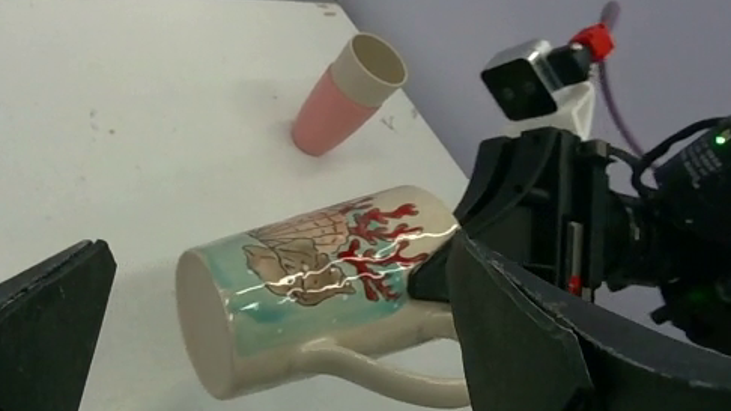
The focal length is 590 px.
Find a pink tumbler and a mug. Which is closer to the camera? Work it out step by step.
Pink tumbler: at (366, 73), depth ≈ 63.0 cm
Mug: at (297, 298), depth ≈ 26.4 cm
Comparison: 26.4 < 63.0
Closer: mug
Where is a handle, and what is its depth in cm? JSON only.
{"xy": [322, 356], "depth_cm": 26.4}
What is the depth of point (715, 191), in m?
0.31
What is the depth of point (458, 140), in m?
0.98
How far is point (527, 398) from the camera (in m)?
0.09
